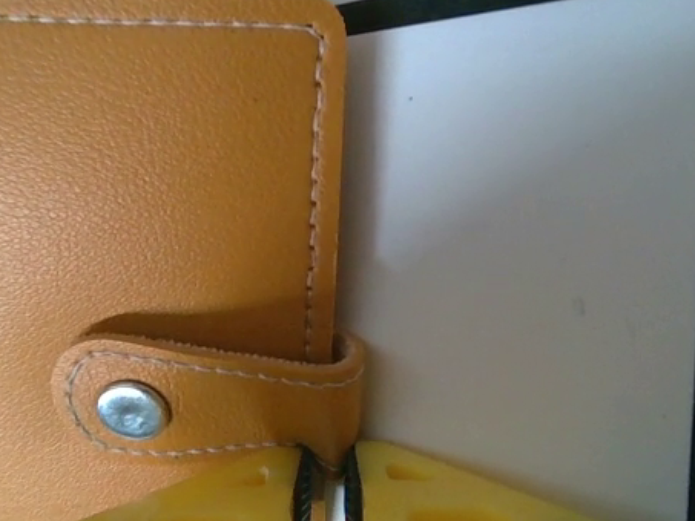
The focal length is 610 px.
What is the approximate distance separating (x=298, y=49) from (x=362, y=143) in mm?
17

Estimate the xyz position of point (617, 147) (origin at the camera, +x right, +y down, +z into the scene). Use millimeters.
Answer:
(28, -12, 63)

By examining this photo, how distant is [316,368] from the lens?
0.079m

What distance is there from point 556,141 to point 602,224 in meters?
0.010

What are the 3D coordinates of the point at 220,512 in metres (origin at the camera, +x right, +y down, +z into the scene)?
(-0.015, 0.029, 0.070)

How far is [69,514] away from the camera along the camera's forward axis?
0.092 meters

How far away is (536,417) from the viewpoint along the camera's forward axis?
0.077 m

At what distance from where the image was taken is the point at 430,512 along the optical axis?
0.071 metres

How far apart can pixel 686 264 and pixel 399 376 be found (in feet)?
0.127

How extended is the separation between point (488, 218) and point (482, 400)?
24mm

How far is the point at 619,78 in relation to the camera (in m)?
0.062

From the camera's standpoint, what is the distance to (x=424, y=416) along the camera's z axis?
0.085 m

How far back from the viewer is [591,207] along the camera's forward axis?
66 mm

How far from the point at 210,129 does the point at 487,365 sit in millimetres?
45

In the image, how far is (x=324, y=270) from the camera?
0.251ft

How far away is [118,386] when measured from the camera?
0.078 meters

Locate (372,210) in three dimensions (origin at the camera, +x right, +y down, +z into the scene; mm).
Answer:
(3, -7, 81)
